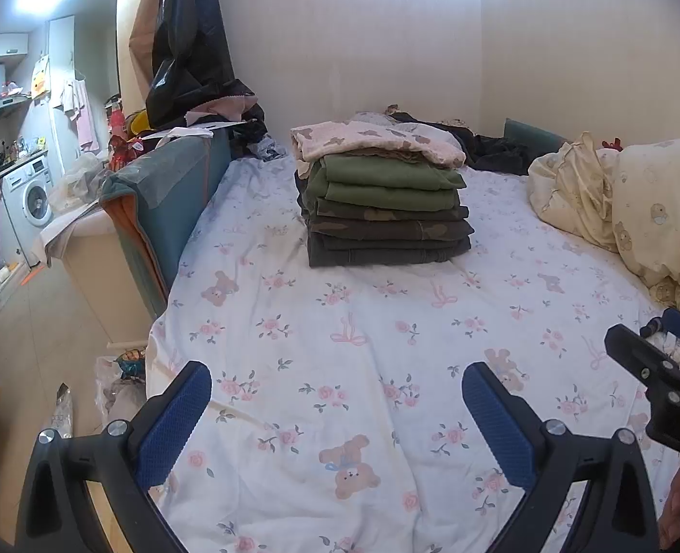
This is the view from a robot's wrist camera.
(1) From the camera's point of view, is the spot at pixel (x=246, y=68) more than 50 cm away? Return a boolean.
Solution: True
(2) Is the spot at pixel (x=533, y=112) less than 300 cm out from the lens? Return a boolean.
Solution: True
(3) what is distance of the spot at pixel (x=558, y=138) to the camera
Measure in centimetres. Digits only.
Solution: 97.0
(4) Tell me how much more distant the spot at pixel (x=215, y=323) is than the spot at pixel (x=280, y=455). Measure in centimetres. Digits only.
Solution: 15.2
